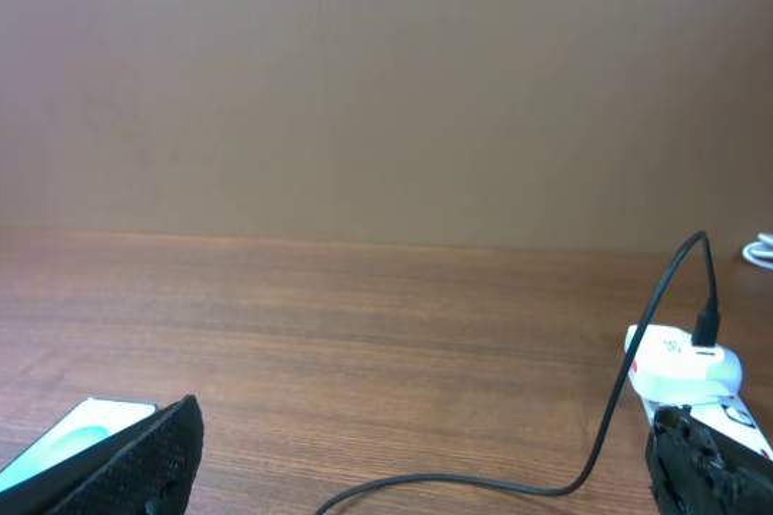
Depth-wise, along the approach, the phone at x=98, y=417 lies in front of the fingers by 197 mm.
The lateral correction needed for the phone at x=98, y=417 is to the left.
